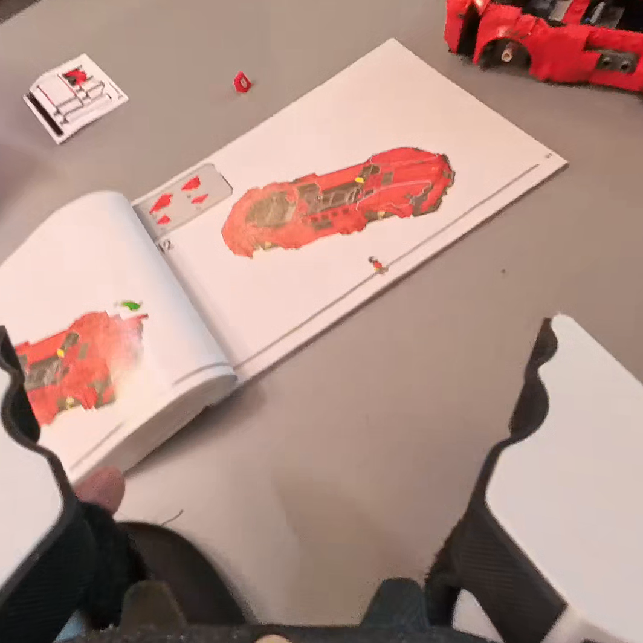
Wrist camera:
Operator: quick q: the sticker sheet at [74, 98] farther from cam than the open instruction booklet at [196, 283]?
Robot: Yes.
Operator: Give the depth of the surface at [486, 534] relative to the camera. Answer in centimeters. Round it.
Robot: 7cm.
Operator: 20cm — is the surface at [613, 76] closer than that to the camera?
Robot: No.
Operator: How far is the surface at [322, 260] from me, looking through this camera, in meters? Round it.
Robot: 0.23m.
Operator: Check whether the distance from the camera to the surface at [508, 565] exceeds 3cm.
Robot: Yes.
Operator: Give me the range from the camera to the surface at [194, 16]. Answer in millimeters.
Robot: 326mm.
